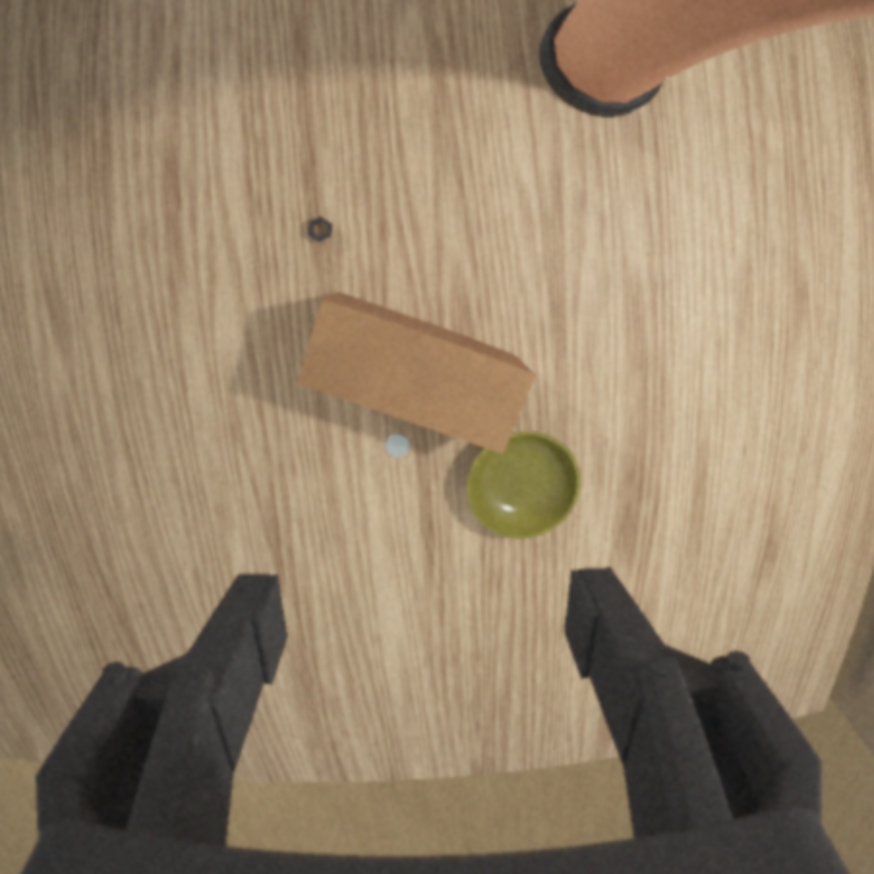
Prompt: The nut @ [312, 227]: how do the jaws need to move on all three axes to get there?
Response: 0.075 m to the left, 0.106 m up, 0.297 m forward

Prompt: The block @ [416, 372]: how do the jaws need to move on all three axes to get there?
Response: 0.003 m to the left, 0.012 m up, 0.233 m forward

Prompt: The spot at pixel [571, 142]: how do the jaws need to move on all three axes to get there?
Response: 0.106 m to the right, 0.172 m up, 0.305 m forward

